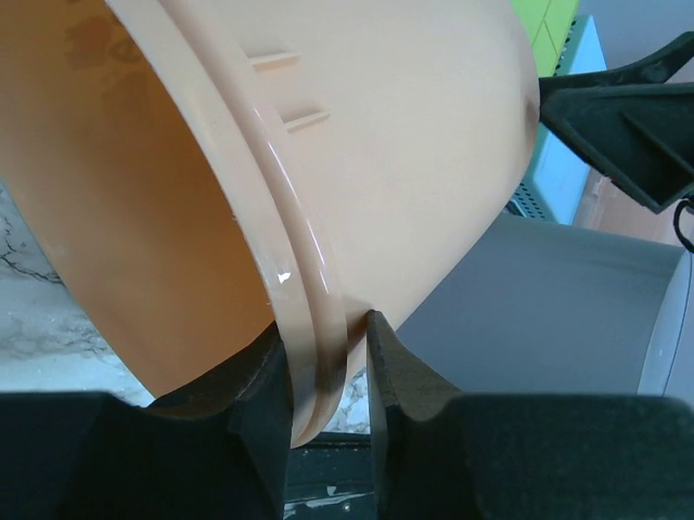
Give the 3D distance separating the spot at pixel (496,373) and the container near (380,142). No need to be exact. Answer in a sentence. That's roughly 32 centimeters.
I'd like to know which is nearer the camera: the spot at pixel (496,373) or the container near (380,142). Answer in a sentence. Pretty sure it's the container near (380,142).
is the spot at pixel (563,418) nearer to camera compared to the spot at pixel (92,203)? Yes.
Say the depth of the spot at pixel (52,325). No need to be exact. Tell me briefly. About 28 centimeters.
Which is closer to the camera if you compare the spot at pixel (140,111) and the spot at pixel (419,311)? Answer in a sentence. That's the spot at pixel (140,111).
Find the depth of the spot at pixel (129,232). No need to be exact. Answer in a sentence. The camera is 27 centimeters from the spot at pixel (129,232).
